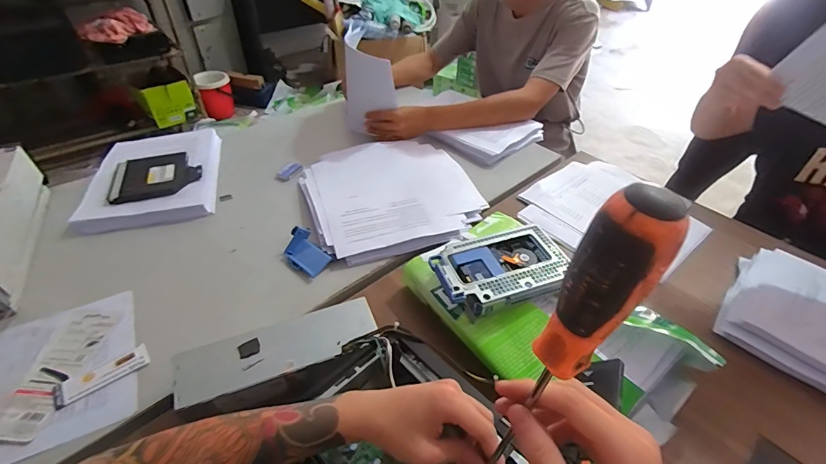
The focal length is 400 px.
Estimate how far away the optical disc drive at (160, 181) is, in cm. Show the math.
Endpoints: (110, 184), (202, 170)
Physical size: about 18.9 cm
Apparent size = sqrt((202 - 110)^2 + (184 - 170)^2) = 93 px
Depth = focal length * physical size / apparent size = 400 * 18.9 / 93 = 81.3 cm
